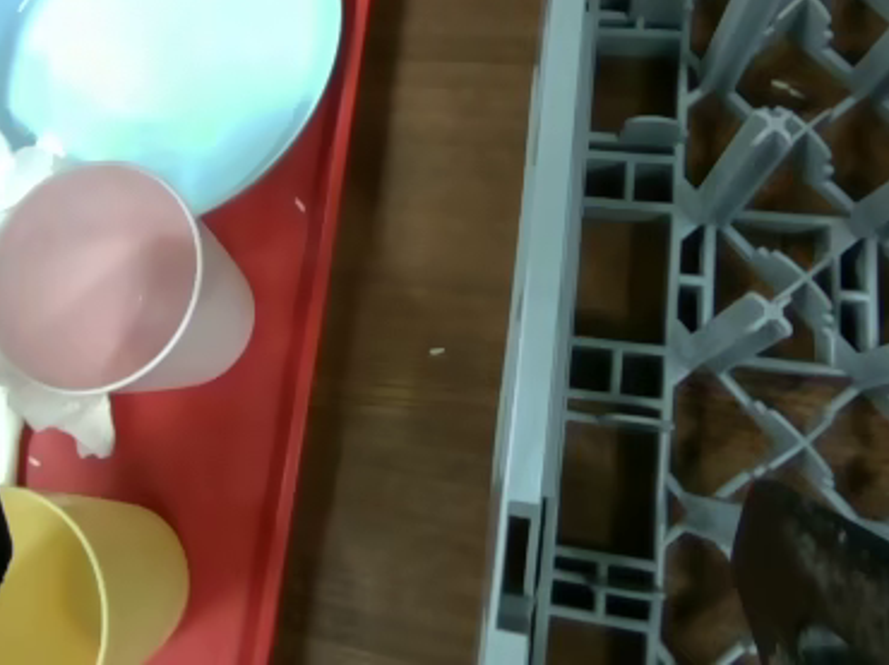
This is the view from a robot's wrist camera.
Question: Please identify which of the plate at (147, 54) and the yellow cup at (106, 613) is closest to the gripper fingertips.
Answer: Closer one's the yellow cup.

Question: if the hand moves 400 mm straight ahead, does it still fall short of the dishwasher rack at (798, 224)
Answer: No.

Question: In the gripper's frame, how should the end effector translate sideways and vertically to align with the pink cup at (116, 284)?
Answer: Aligning the claw with the pink cup at (116, 284) in the gripper's own frame takes 99 mm to the left and 77 mm down.

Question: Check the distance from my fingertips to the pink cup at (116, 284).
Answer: About 237 mm straight-line.

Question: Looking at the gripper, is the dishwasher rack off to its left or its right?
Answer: Hmm, right.

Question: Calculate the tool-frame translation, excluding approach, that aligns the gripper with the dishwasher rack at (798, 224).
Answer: You'd move 153 mm to the right and 40 mm down.

